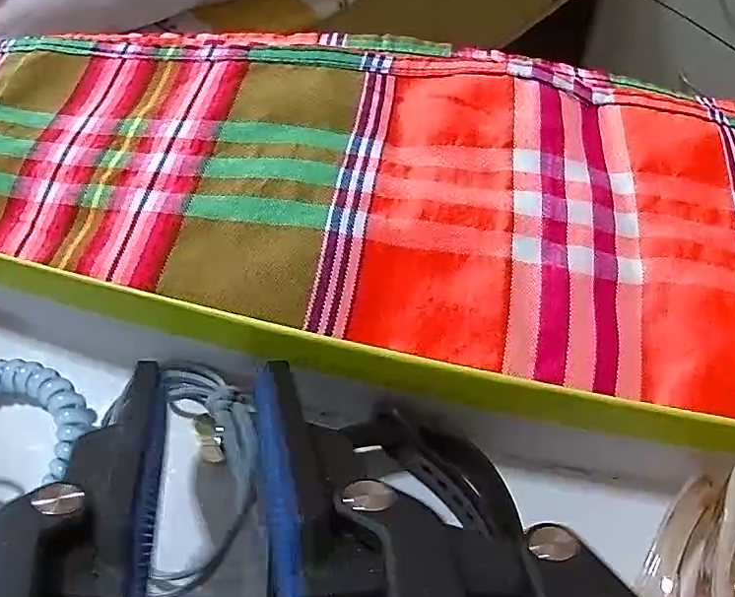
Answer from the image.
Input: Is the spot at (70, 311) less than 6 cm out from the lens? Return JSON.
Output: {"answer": false}
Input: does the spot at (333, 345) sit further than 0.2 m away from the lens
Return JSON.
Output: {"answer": false}
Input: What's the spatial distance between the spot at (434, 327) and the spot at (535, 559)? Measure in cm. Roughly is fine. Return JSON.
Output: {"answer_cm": 9}
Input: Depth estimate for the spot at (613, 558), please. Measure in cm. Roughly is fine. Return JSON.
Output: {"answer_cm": 13}
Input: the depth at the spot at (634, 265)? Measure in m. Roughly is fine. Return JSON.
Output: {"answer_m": 0.17}
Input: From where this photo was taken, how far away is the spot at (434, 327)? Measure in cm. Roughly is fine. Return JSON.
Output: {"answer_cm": 16}
